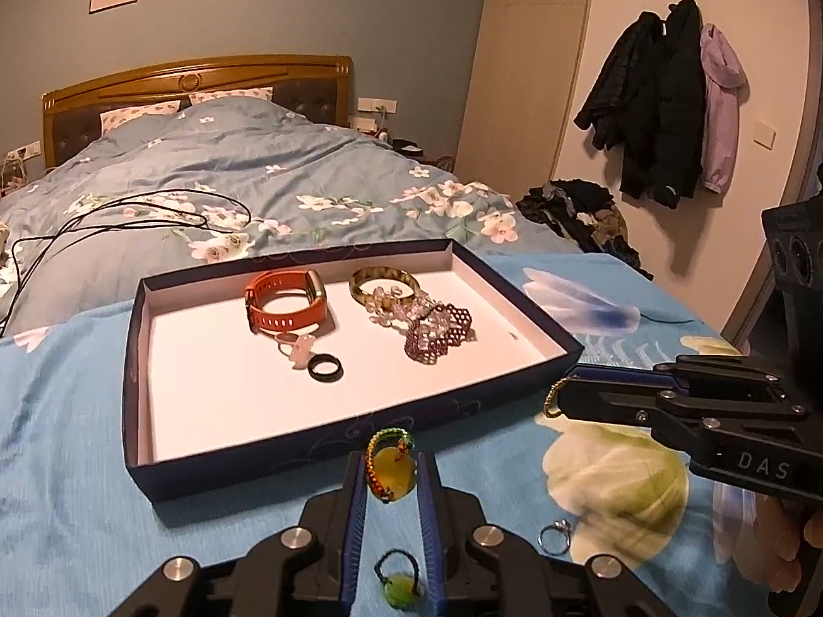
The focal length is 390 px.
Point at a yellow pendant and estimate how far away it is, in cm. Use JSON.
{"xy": [390, 468], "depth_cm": 12.0}
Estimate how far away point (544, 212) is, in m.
1.580
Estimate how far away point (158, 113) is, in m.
1.377
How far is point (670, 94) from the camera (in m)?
0.876
